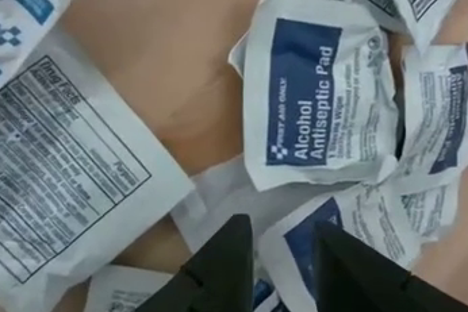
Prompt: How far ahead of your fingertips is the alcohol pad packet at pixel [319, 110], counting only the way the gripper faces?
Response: About 1.9 centimetres

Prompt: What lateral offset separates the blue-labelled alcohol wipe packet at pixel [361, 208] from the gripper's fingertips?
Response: 2.6 centimetres right

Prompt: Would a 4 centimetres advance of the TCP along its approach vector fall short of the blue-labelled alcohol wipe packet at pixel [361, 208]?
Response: No

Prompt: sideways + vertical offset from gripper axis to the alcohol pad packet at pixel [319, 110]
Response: 0.9 centimetres right; 2.8 centimetres up

